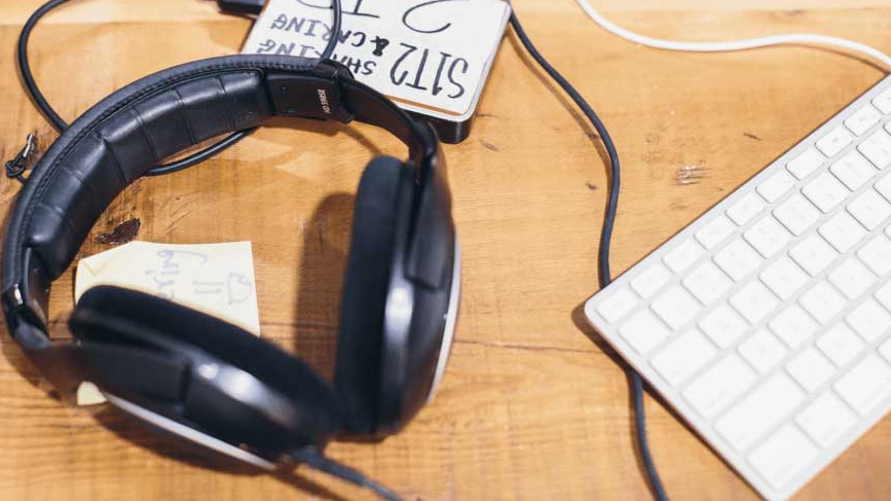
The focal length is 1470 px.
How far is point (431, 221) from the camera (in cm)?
57.0
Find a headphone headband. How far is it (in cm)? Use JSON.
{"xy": [157, 139], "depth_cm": 64.8}
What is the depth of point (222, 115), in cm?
65.5
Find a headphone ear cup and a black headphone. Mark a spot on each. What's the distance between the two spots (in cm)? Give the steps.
Headphone ear cup: pixel (369, 292), depth ≈ 57.0 cm
Black headphone: pixel (199, 345), depth ≈ 56.2 cm
Offset across the image ≈ 6.8 cm
Depth offset = 57.0 - 56.2 = 0.8 cm
Distance = √(offset across the image² + depth offset²) = √(6.8² + 0.8²) = 6.8 cm
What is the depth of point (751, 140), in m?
0.688
